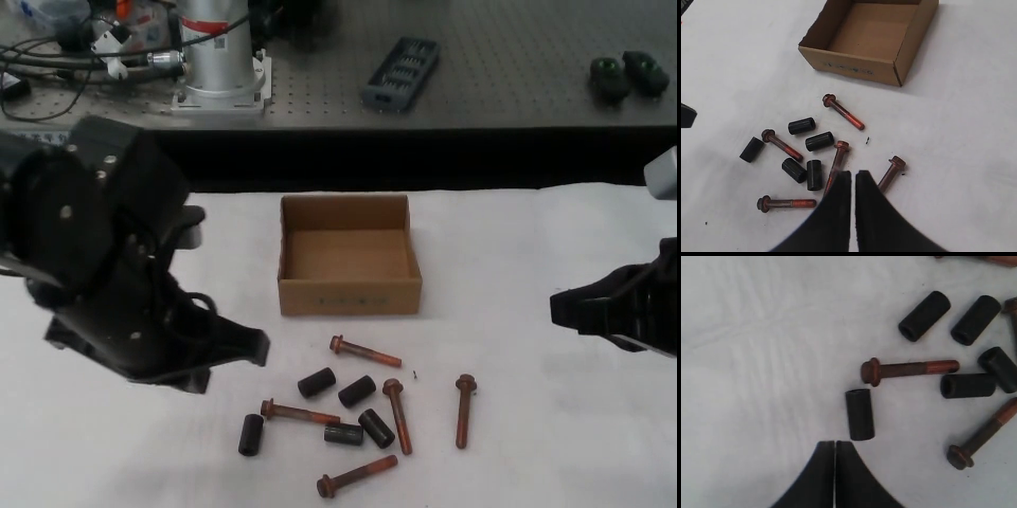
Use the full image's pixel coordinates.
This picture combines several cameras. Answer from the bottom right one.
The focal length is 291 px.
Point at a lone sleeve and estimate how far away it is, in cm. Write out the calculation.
Location: (859, 414)
Edges: (857, 389), (862, 440)
Size in the image = √((862 - 857)² + (440 - 389)²) = 51 px
Real size ≈ 3.4 cm
Depth = focal length · real size / size in the image = 291 · 3.4 / 51 = 19.4 cm
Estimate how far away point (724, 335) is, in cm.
18.6
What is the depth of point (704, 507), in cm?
19.1
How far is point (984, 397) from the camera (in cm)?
22.3
